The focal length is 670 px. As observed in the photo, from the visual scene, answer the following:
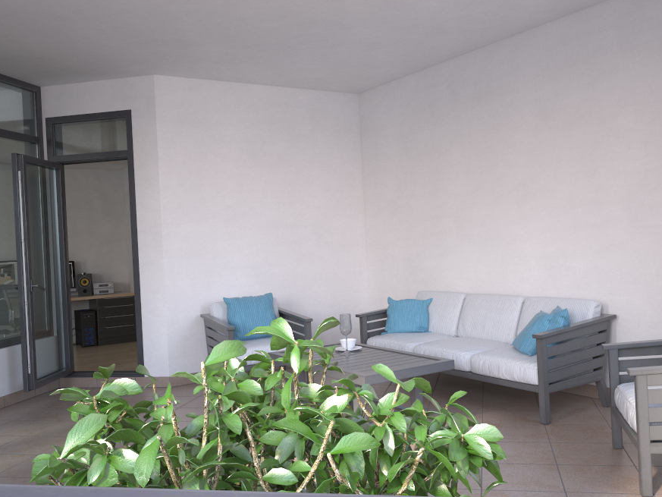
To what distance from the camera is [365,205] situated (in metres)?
7.45

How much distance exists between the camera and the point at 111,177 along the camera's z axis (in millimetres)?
10791

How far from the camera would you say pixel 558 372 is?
447 centimetres

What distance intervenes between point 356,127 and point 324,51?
1.77 meters

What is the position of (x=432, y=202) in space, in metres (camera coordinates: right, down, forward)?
(0.98, -0.44, 6.49)

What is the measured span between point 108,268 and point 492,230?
22.9ft

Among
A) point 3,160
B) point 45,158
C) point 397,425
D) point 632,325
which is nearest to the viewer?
point 397,425

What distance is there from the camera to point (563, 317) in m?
4.60

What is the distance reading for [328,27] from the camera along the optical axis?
5106 mm

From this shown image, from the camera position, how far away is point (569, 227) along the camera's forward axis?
16.8 ft

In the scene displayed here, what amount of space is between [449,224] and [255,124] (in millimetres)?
2194

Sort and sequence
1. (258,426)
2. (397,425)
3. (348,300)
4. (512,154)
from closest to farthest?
1. (397,425)
2. (258,426)
3. (512,154)
4. (348,300)

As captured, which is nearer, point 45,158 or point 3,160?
point 3,160

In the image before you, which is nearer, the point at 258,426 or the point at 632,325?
the point at 258,426

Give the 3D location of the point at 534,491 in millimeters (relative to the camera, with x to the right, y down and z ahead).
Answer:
(1001, 1190, 3286)

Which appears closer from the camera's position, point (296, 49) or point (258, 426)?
point (258, 426)

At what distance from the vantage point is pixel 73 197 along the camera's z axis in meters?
10.5

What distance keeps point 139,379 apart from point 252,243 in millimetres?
1668

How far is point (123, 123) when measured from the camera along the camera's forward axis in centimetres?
636

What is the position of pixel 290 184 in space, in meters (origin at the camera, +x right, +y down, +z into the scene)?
(-0.42, -0.67, 6.99)

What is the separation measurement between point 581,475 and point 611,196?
2185 millimetres

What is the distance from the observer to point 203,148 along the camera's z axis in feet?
21.3

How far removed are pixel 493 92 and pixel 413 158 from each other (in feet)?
3.93
